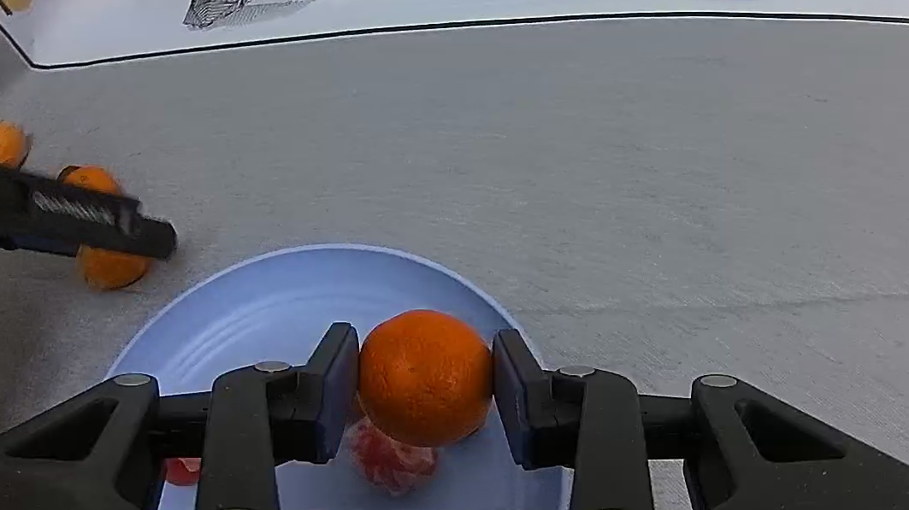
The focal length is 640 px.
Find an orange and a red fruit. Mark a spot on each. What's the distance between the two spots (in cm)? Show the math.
Orange: at (424, 365), depth ≈ 13.3 cm
Red fruit: at (391, 465), depth ≈ 21.2 cm
Gap across the image ≈ 6.1 cm
Depth gap = 21.2 - 13.3 = 7.9 cm
Distance = sqrt(gap across the image^2 + depth gap^2) = sqrt(6.1^2 + 7.9^2) = 10.0 cm
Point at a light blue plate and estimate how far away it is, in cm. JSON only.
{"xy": [268, 307], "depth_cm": 28.3}
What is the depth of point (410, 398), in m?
0.131
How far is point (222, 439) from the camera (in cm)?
7.5
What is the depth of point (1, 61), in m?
0.449
